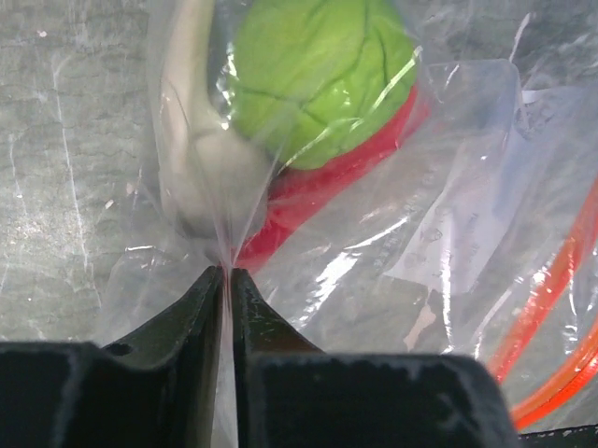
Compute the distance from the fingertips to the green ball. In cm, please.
8.1 centimetres

